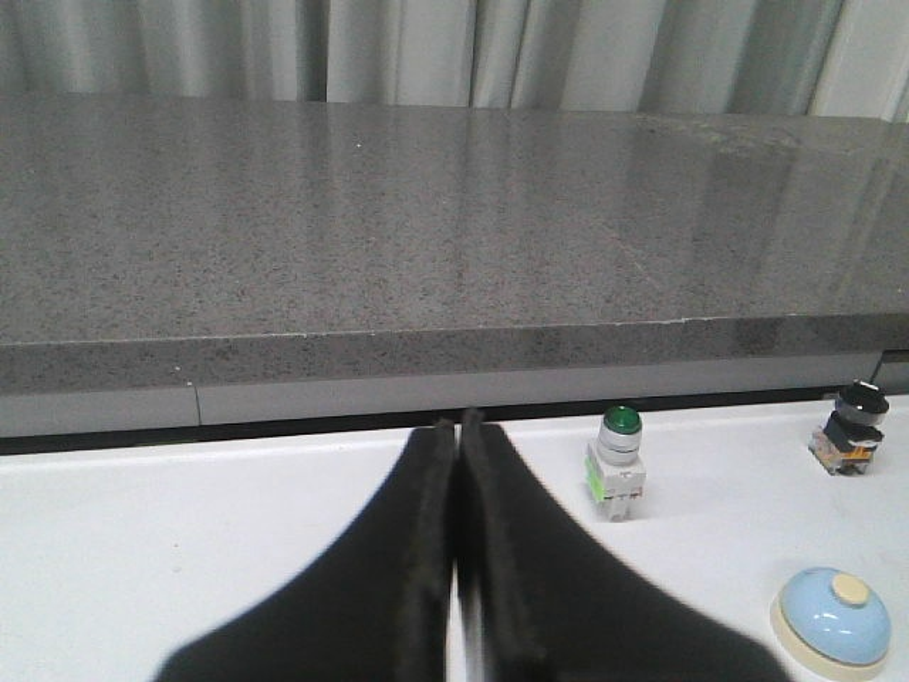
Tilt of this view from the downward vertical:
57 deg
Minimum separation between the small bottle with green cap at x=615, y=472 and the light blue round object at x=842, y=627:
10 centimetres
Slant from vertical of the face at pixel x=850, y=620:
57 deg
